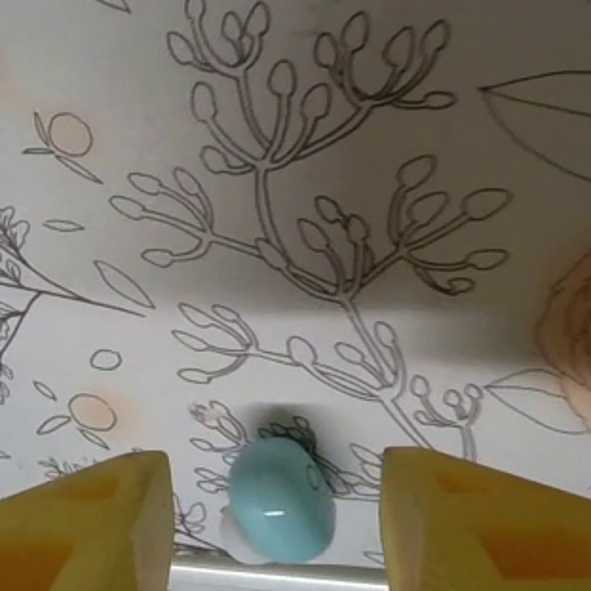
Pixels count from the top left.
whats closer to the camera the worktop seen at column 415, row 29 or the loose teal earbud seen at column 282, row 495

the worktop

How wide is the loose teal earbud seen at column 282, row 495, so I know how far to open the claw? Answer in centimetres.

1.7 centimetres wide.

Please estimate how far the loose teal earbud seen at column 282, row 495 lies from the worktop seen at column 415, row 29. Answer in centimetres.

About 7.4 centimetres, straight-line.

